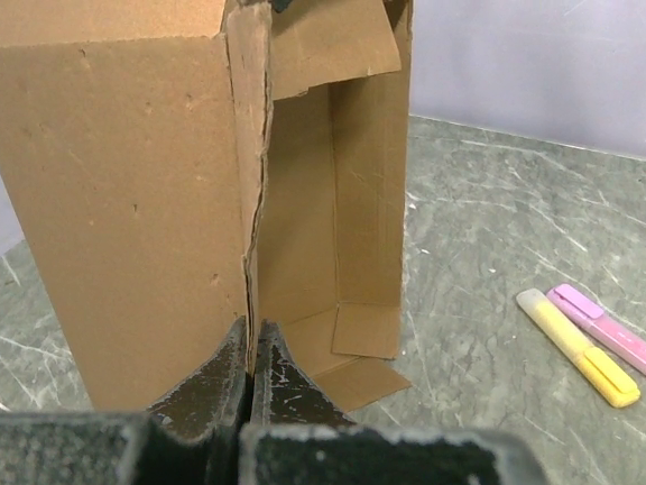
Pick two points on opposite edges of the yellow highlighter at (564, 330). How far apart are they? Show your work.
Actual span ≈ 11.8 cm
Edges: (527, 289), (632, 403)
Span in the image = √((632 − 527)² + (403 − 289)²) = 155 px
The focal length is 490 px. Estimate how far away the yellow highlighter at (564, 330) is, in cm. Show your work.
Depth = focal length × actual span ÷ span in the image = 490 × 11.8 ÷ 155 = 37.3 cm
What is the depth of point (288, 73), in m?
0.26
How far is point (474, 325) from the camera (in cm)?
42.8
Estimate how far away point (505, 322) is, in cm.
42.6
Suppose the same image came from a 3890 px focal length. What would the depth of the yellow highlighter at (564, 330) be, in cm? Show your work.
Depth = focal length × actual span ÷ span in the image = 3890 × 11.8 ÷ 155 = 296.1 cm
